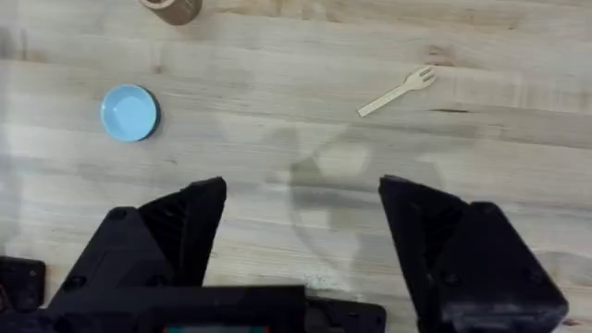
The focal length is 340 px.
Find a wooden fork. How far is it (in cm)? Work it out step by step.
Position in the image: (420, 79)
Endpoints: (361, 107), (434, 73)
Apparent size = sqrt((434 - 361)^2 + (107 - 73)^2) = 81 px
True size: about 10.7 cm
Depth = focal length * true size / apparent size = 340 * 10.7 / 81 = 44.9 cm
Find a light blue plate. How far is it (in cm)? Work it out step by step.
Position in the image: (128, 109)
Endpoints: (129, 85), (129, 141)
Apparent size = 141 - 85 = 56 px
True size: about 7.7 cm
Depth = focal length * true size / apparent size = 340 * 7.7 / 56 = 46.8 cm
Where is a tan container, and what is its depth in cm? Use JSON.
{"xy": [178, 18], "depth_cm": 44.8}
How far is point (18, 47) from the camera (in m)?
0.481
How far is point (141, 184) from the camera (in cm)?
48.4
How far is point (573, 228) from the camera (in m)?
0.455
